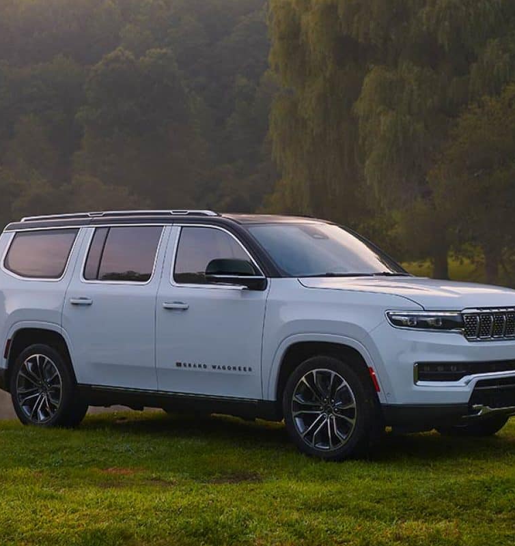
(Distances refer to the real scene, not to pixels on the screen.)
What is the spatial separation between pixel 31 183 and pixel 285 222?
6854 cm

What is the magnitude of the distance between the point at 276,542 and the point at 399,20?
123 ft

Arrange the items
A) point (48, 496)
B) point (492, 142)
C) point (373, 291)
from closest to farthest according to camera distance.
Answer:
point (48, 496), point (373, 291), point (492, 142)

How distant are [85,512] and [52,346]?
445cm

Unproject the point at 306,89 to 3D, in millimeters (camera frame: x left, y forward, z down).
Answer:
(-1794, 43925, -6735)

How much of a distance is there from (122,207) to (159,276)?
64558 millimetres

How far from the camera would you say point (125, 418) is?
41.2ft

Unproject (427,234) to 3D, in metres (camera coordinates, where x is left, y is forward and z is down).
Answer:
(-6.16, 43.54, -1.40)

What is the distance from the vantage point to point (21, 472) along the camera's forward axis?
8720 millimetres

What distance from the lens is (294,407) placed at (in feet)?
30.5

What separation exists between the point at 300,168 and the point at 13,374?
33.4m

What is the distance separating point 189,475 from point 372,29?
3493cm

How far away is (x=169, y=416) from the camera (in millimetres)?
12681

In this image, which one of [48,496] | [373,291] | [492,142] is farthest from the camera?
[492,142]

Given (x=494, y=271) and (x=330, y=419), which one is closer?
(x=330, y=419)

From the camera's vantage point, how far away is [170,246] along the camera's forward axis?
10.5 metres

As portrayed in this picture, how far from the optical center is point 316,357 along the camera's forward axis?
9182 millimetres

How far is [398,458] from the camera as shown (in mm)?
9215

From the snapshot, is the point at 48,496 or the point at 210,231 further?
the point at 210,231

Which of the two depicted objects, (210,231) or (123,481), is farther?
(210,231)

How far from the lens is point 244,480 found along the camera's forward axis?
27.8 ft

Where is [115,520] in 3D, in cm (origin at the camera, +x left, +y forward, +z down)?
(81, 690, 141)

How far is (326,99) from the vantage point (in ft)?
142
